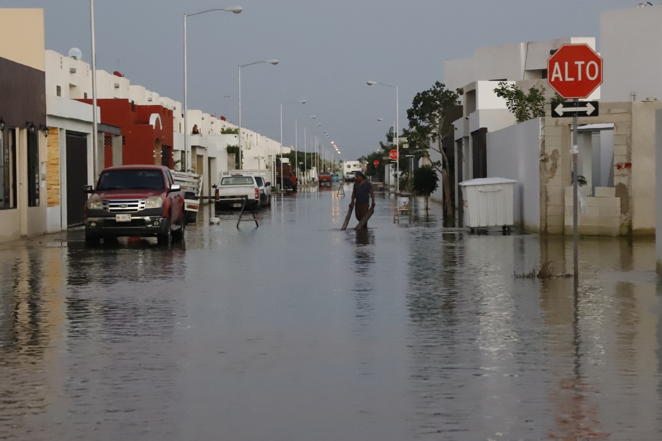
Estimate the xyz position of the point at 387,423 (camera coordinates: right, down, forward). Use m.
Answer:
(0.37, 1.33, 7.26)

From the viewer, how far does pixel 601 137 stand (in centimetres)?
3812

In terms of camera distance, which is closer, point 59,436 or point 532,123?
point 59,436

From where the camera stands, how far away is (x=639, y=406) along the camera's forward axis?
25.2 feet

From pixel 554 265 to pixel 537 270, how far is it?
0.95 metres

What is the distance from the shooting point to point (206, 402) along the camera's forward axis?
7.99 meters

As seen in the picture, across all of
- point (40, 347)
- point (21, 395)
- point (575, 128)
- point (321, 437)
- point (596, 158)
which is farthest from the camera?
point (596, 158)

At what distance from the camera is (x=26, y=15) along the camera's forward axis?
36.5 m

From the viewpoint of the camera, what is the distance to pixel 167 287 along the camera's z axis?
1631 cm

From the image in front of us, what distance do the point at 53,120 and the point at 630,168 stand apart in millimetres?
18093

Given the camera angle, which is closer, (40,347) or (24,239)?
(40,347)

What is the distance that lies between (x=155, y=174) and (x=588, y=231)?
11.0 metres

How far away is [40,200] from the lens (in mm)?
32385

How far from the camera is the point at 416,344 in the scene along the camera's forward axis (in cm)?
1061

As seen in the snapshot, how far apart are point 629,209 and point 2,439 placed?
2261cm

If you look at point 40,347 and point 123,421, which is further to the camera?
point 40,347

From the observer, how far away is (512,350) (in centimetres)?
1020

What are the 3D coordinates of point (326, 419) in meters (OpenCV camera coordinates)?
(-0.03, 1.33, 7.43)

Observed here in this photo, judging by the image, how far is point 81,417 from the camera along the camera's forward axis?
753 cm

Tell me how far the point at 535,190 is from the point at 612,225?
2774 mm

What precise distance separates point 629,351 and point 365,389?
2.95 metres

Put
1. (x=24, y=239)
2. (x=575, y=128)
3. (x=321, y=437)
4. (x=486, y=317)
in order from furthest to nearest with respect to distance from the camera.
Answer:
(x=24, y=239)
(x=575, y=128)
(x=486, y=317)
(x=321, y=437)

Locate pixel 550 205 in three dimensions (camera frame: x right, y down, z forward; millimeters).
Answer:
(5658, -399, 28487)
